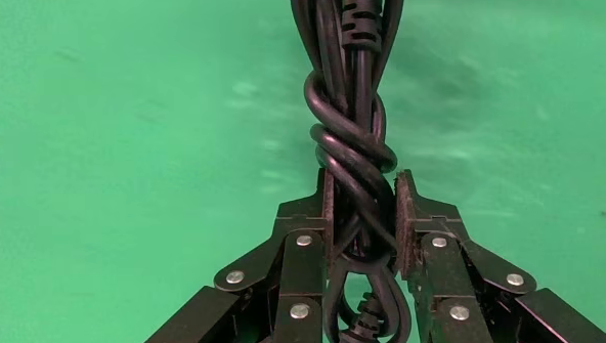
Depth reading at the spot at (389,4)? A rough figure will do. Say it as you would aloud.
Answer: One hundred forty-four millimetres
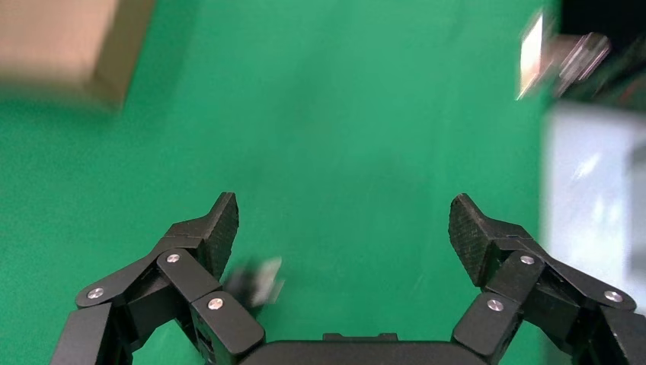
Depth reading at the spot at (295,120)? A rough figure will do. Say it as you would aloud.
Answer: Two hundred eighty-eight millimetres
